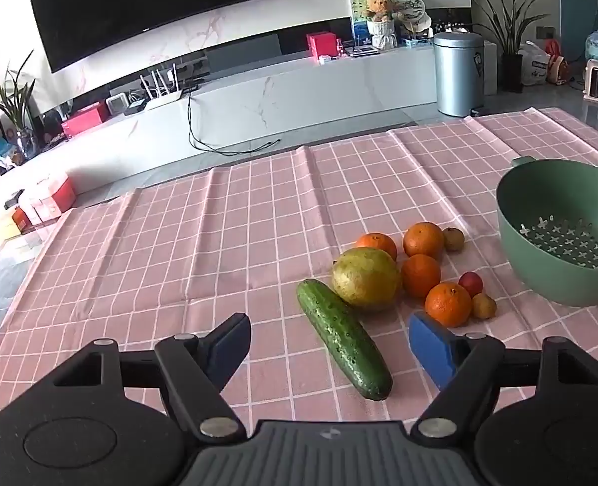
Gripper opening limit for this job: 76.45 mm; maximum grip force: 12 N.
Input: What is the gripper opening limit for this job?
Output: 76.45 mm
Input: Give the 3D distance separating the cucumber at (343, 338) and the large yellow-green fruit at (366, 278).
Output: About 0.061 m.
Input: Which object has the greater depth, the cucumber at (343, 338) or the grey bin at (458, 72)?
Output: the grey bin
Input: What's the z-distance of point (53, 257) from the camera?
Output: About 0.581 m from the camera.
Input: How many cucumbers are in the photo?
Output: One cucumber
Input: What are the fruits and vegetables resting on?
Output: A pink checked tablecloth
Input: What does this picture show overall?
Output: A gripper's view of a cucumber, oranges and other fruit beside a green colander on a covered table, with a living room behind.
